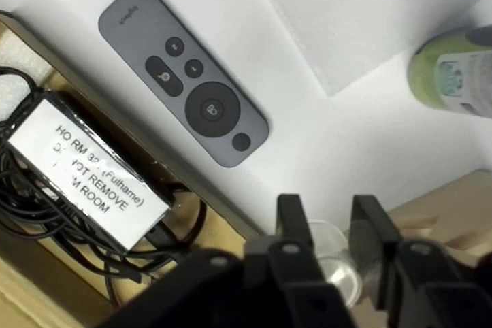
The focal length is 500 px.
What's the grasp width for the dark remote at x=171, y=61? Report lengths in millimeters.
The dark remote at x=171, y=61: about 46 millimeters.
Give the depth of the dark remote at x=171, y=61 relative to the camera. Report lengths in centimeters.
The camera is 34.3 centimeters from the dark remote at x=171, y=61.
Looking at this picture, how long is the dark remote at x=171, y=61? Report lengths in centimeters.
Probably 13.8 centimeters.
